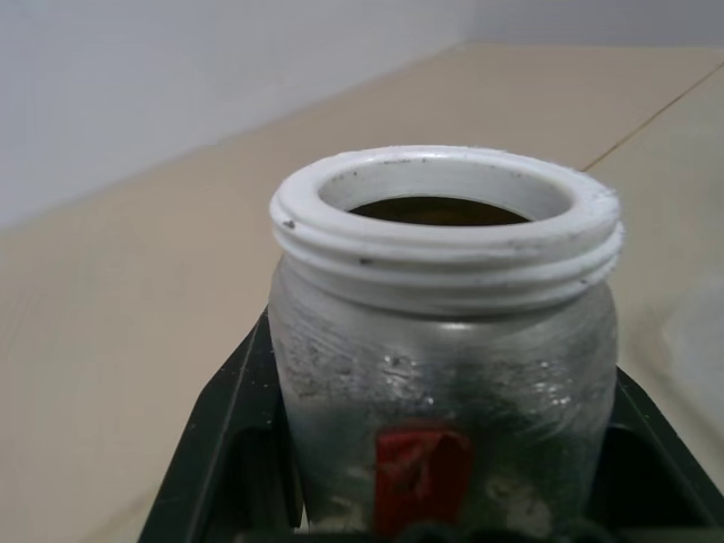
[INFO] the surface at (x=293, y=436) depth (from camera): 62 millimetres
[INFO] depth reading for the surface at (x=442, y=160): 68 millimetres
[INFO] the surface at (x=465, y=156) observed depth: 67 millimetres
